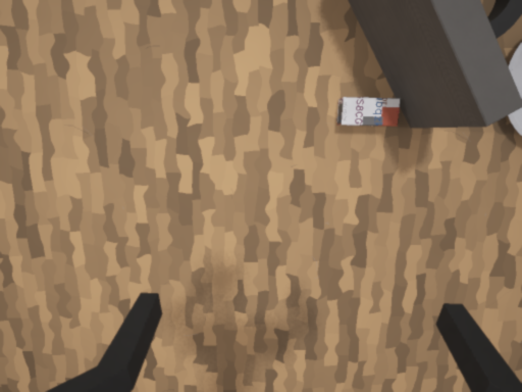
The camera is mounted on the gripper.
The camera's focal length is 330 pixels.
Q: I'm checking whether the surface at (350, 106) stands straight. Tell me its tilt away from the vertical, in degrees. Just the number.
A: 90
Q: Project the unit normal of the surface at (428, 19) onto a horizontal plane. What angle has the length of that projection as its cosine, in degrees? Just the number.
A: 0
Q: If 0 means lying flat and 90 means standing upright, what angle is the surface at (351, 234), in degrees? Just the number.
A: 0
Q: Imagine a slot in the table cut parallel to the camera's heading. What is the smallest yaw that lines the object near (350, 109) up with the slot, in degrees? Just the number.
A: 89
